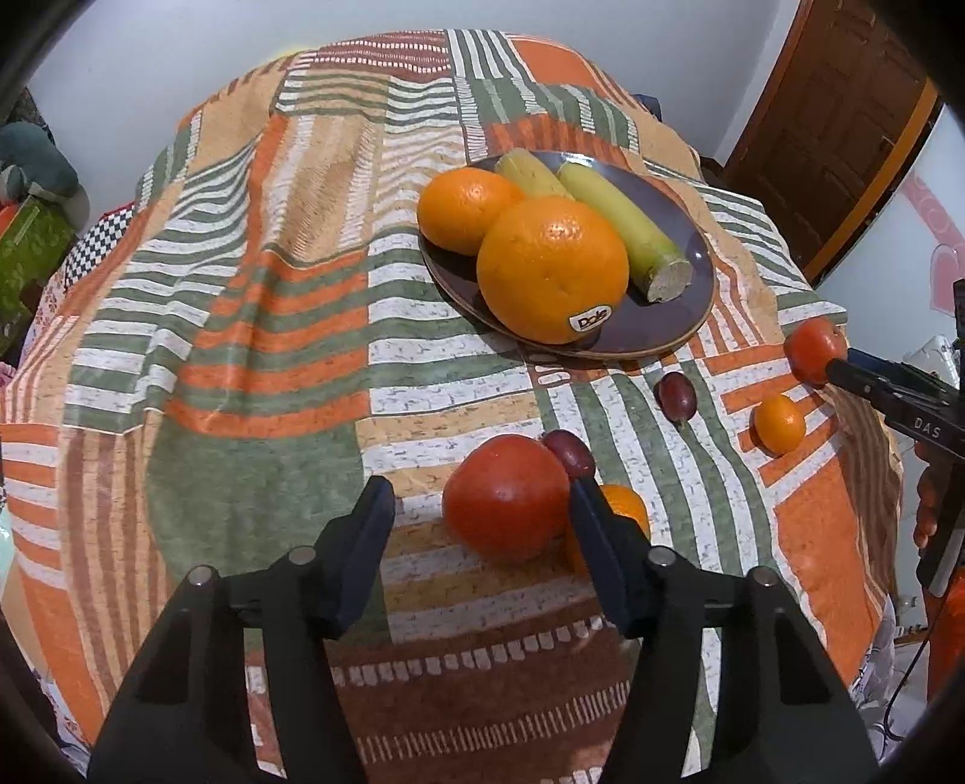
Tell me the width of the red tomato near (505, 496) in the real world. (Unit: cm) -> 4.3
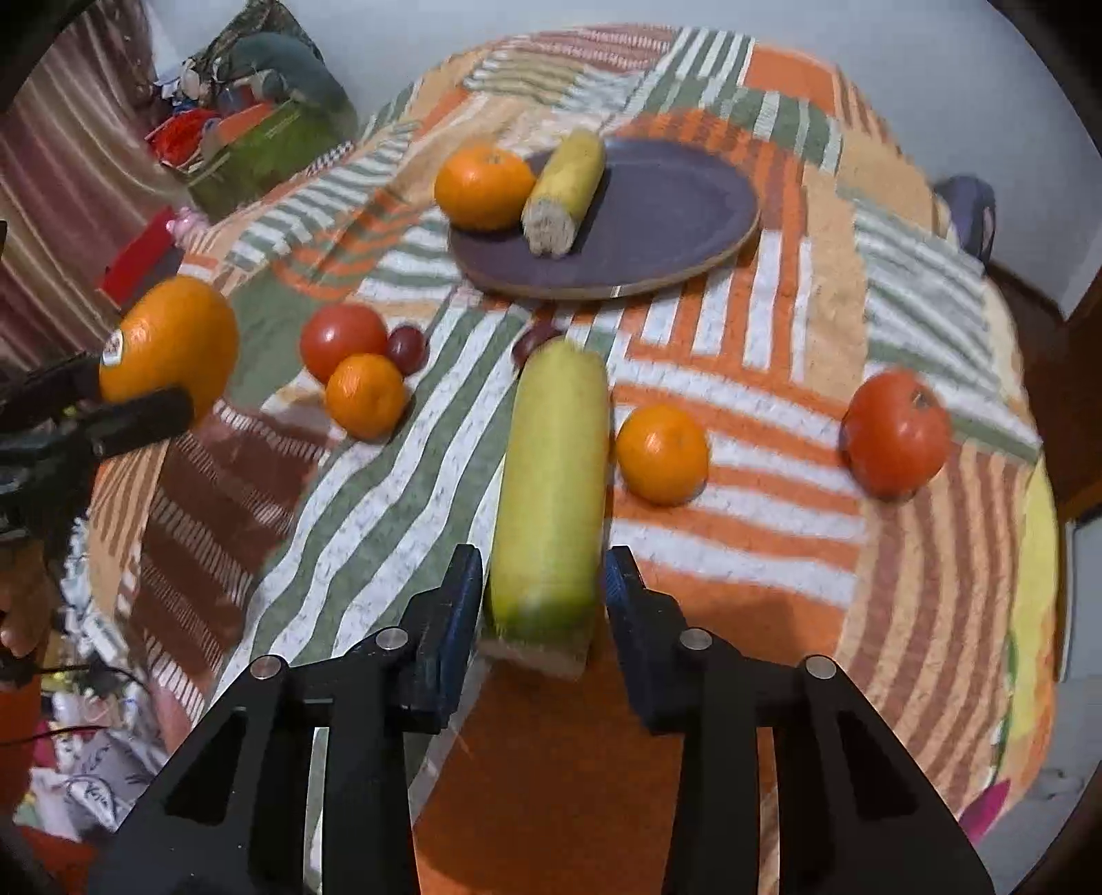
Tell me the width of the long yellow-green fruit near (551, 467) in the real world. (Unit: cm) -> 3.2
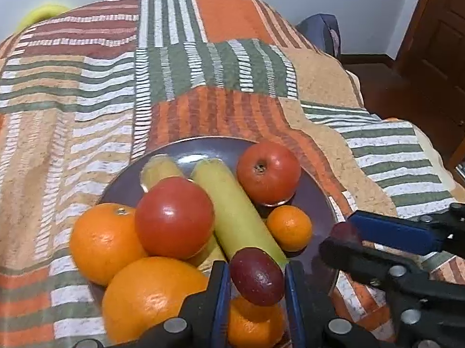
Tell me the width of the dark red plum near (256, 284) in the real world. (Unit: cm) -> 1.9
